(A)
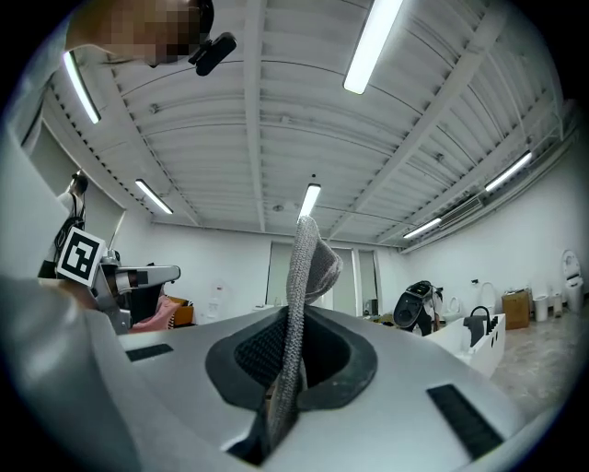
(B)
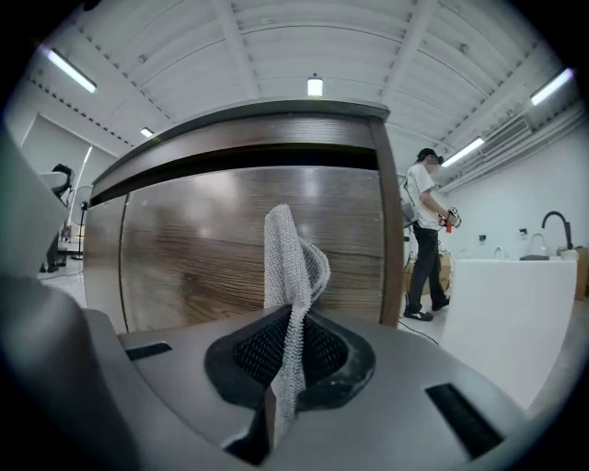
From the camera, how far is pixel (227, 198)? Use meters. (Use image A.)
2.71
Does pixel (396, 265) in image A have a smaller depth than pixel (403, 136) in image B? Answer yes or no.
no
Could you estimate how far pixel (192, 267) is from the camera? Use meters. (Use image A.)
3.15
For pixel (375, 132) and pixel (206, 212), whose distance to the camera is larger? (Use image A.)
pixel (206, 212)
